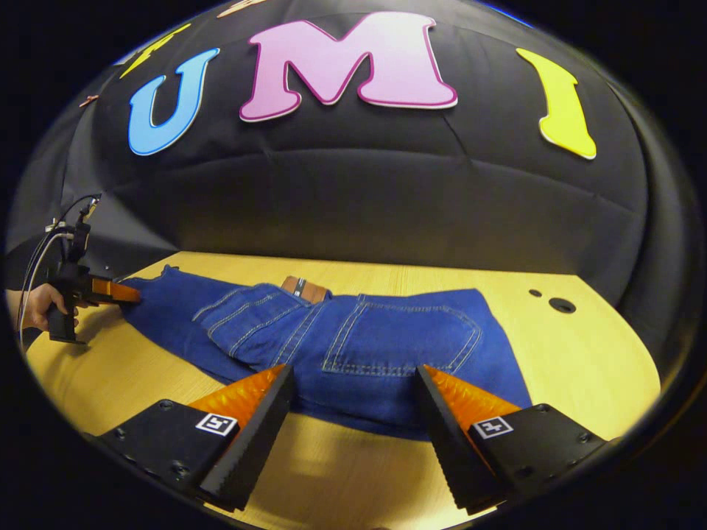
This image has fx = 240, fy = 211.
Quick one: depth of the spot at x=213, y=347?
The camera is 0.204m from the spot at x=213, y=347.
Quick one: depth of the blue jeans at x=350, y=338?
The camera is 0.198m from the blue jeans at x=350, y=338.
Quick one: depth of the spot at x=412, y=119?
The camera is 0.296m from the spot at x=412, y=119.
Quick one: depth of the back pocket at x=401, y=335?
The camera is 0.202m from the back pocket at x=401, y=335.
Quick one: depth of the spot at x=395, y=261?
The camera is 0.464m from the spot at x=395, y=261.
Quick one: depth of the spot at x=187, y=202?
The camera is 0.462m from the spot at x=187, y=202.
